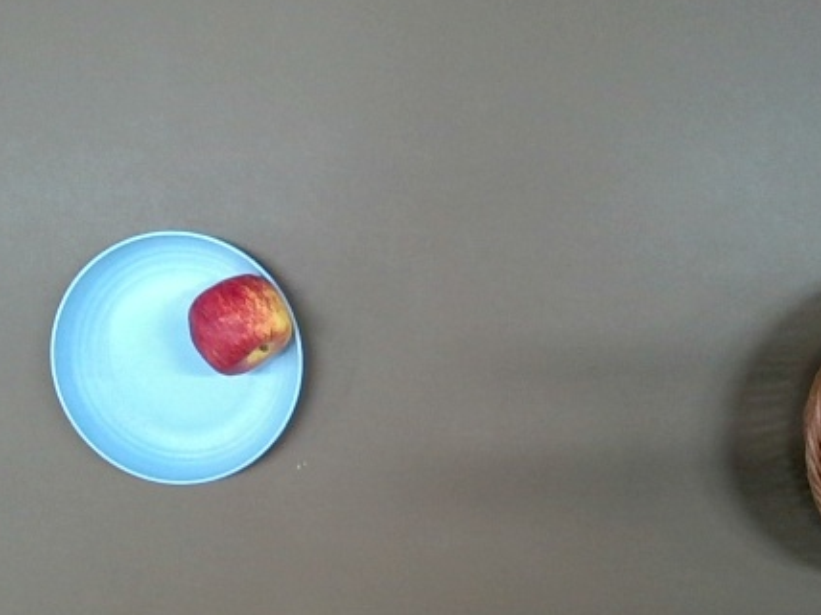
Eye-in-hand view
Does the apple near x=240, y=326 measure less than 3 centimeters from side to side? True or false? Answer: False.
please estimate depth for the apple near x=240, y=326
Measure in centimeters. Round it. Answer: About 52 centimeters.
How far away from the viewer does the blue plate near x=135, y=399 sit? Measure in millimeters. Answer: About 600 millimeters.
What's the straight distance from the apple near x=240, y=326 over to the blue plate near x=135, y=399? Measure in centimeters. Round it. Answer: About 13 centimeters.
